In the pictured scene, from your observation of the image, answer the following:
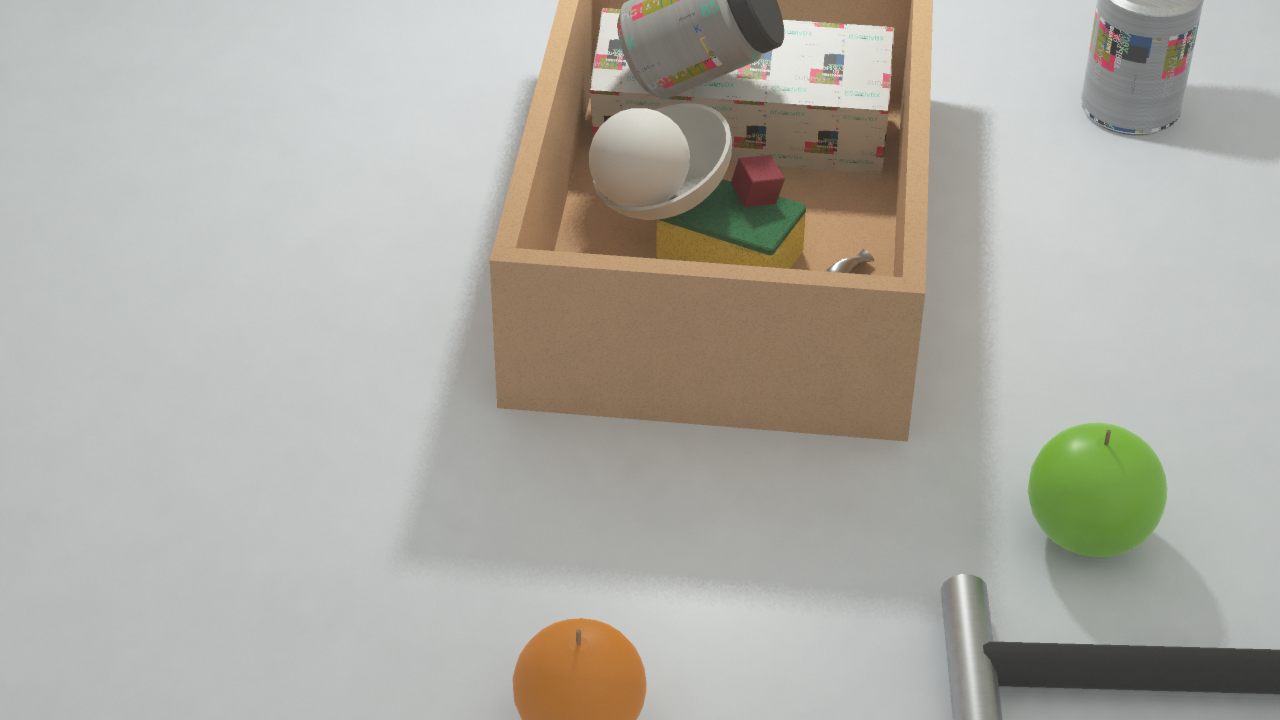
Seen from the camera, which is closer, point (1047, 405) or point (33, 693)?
point (33, 693)

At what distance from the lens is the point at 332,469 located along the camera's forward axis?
1348 millimetres

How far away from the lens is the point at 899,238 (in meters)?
1.422

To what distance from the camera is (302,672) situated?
1.225 metres

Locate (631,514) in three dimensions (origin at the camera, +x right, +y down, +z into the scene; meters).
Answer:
(-0.005, 0.093, 1.320)

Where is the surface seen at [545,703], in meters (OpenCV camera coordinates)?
(-0.049, 0.180, 1.145)

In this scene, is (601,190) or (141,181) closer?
(601,190)

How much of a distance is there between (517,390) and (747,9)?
0.298 m

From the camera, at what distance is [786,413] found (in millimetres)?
1365

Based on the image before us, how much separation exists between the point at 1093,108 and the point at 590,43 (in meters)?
0.375

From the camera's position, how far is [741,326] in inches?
52.08

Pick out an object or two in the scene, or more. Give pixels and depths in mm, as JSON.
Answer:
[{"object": "ball", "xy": [639, 158], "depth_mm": 1415}]

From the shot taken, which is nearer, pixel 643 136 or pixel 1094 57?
pixel 643 136

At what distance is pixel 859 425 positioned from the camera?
1.365 meters

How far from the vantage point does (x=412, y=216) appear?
1540 mm

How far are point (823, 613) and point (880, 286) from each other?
0.196 m

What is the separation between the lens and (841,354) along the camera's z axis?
1.328 meters

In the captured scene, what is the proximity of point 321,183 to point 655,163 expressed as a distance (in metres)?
0.282
